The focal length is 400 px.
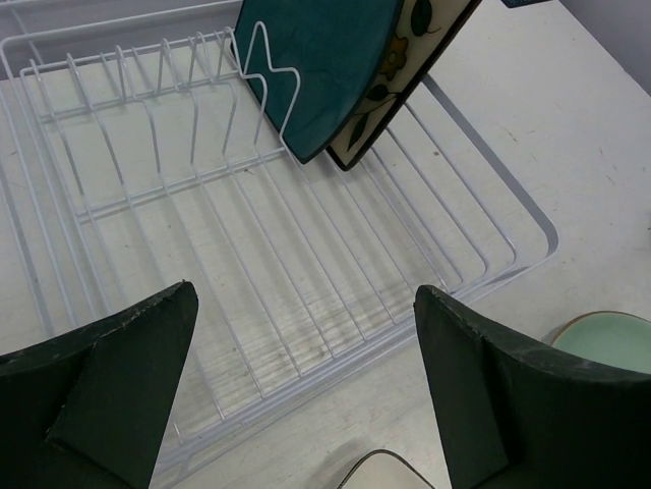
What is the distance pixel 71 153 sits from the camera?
0.347 metres

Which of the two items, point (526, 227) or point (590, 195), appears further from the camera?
point (590, 195)

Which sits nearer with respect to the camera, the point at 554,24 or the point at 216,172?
the point at 216,172

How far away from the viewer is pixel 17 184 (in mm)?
326

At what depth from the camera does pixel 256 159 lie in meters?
0.383

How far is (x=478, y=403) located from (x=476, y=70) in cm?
52.3

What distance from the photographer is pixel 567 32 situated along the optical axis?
59.2 cm

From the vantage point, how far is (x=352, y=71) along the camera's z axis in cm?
29.7

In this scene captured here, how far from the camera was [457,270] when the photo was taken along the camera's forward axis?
14.93 inches

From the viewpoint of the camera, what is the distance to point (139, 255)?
32.4 centimetres

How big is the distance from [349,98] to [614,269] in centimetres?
34.5

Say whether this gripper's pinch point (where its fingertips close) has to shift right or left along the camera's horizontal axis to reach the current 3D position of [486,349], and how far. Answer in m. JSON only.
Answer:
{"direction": "right", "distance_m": 0.042}

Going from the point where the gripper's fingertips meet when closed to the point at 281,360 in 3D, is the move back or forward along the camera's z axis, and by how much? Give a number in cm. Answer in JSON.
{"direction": "forward", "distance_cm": 16.4}

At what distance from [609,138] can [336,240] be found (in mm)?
411

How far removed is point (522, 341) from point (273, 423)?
244 mm

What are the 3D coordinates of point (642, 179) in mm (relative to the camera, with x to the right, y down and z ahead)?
(403, -85, 490)

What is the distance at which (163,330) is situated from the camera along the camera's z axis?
12.0 centimetres

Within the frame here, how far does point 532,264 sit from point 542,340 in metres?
0.078

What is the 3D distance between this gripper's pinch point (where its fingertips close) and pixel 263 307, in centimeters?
17.9

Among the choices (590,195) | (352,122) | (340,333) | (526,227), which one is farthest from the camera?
(590,195)

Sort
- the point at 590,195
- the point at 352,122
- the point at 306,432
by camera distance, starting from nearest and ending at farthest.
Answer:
1. the point at 306,432
2. the point at 352,122
3. the point at 590,195

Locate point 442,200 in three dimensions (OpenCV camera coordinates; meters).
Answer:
(0.129, -0.050, 0.412)

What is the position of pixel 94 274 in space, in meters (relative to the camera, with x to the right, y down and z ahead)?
(-0.172, 0.020, 0.304)

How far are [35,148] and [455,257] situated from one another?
1.282 ft

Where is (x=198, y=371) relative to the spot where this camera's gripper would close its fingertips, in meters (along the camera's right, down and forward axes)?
(-0.084, 0.075, 0.148)

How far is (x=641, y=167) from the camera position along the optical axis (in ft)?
1.636

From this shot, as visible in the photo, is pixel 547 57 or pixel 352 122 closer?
pixel 352 122
